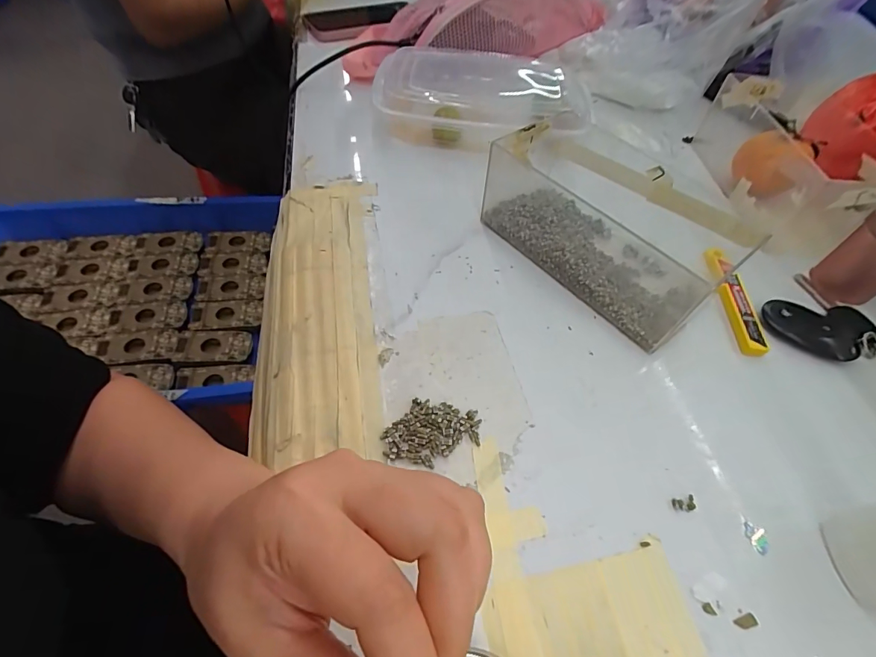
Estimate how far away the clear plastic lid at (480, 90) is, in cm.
43.2
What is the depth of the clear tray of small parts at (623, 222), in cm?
32.4
